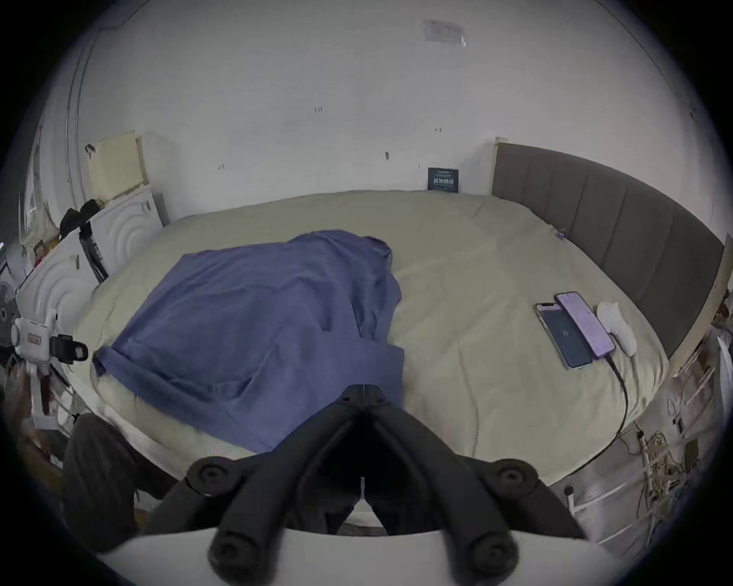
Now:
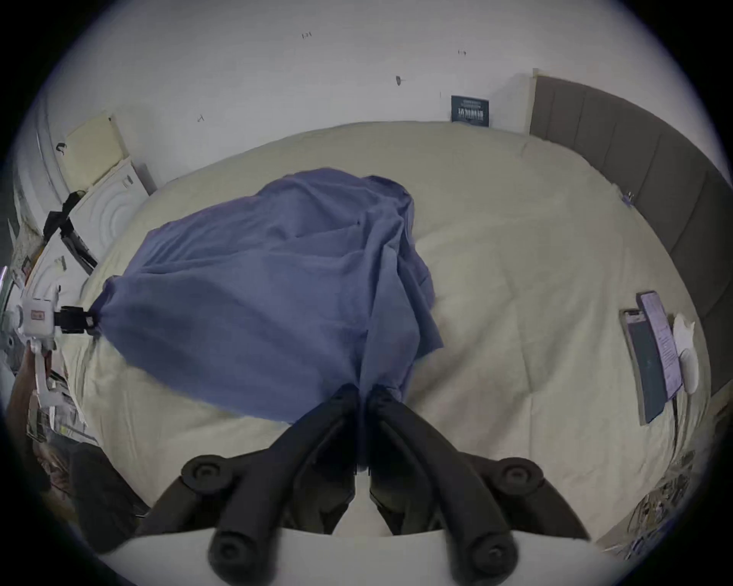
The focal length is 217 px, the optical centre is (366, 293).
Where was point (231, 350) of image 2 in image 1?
[290, 324]
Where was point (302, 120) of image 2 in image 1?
[309, 183]
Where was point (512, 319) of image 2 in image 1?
[448, 307]
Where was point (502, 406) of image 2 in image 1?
[443, 343]
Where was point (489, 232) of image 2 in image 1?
[438, 267]
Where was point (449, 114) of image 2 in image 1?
[426, 184]
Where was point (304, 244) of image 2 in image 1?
[333, 272]
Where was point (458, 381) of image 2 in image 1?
[418, 331]
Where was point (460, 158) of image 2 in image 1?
[428, 222]
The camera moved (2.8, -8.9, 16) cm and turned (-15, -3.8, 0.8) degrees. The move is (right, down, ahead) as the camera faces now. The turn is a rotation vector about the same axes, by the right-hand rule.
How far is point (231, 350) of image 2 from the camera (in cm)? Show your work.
In image 1: (290, 324)
Lens distortion: too large to triangulate
Depth: about 16.9 cm
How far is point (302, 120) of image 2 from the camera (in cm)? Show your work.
In image 1: (309, 183)
Lens distortion: too large to triangulate
Depth: about 73.2 cm
